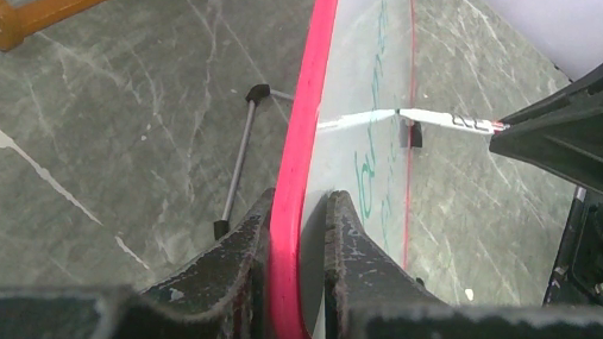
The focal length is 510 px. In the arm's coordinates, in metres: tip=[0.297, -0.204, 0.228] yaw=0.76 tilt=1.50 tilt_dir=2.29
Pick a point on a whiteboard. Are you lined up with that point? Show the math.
Whiteboard: pixel (341, 60)
Going straight down, the gripper lands at: (307, 200)
Offset right in the picture: about 0.000 m
Offset up in the picture: about 0.036 m
Picture right, in the arm's axes = (cos(yaw), sin(yaw)) = (cos(0.76), sin(0.76)) = (0.725, 0.689)
Picture up, in the arm's axes = (-sin(yaw), cos(yaw)) = (-0.689, 0.725)
Move = offset right * picture right + offset up * picture up = 0.000 * (0.725, 0.689) + 0.036 * (-0.689, 0.725) = (-0.025, 0.026) m
Goal = tip + move = (0.297, -0.204) + (-0.025, 0.026) = (0.272, -0.178) m
Distance to move = sqrt((-0.025)^2 + 0.026^2) = 0.036 m
Lined up (within 0.02 m)? 0.036 >= 0.02, so no
